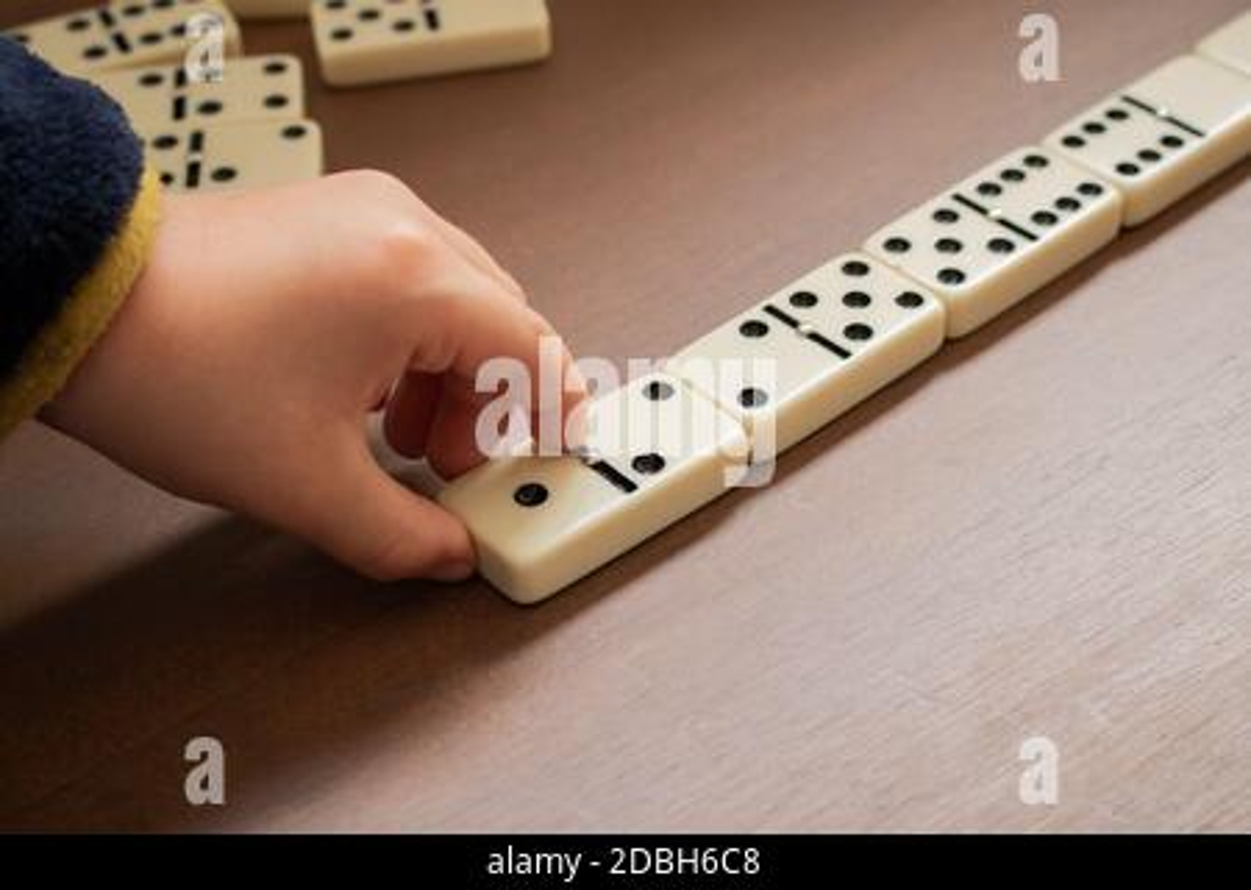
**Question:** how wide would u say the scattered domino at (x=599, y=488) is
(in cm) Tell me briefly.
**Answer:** About 2.1 centimetres.

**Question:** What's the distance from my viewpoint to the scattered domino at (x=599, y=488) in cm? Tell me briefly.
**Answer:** That's 34.9 centimetres.

